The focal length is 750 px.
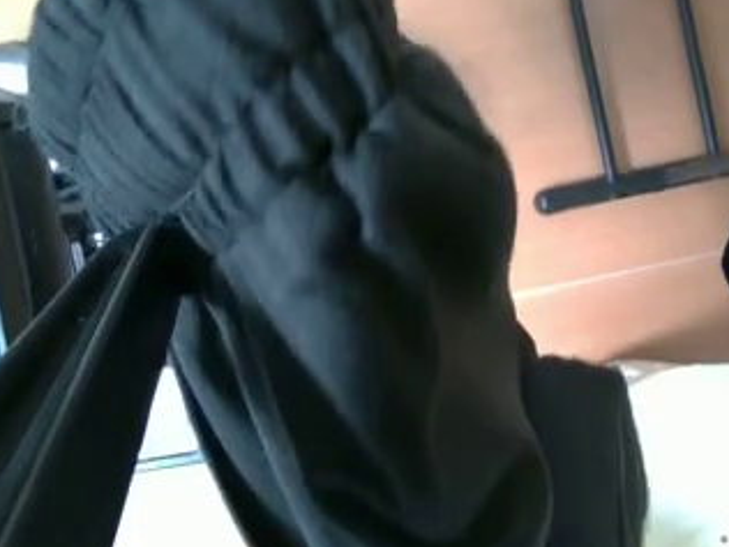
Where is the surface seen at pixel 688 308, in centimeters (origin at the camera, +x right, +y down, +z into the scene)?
(51.7, 5.6, 116.2)

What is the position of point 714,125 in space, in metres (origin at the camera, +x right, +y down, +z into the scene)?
(0.539, -0.226, 1.121)

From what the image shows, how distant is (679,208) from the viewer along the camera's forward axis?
1.151 meters

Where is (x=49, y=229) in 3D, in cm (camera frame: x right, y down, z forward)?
(-19.8, -2.7, 48.3)

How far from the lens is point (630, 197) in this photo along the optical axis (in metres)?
1.154

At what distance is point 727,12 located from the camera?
3.619ft

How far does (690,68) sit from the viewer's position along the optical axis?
1.116 meters

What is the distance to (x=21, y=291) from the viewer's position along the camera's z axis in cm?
43.6

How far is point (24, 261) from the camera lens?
0.452 meters

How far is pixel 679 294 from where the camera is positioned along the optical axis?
116.2cm

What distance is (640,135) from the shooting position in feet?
3.714

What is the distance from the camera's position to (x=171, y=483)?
1.272 metres
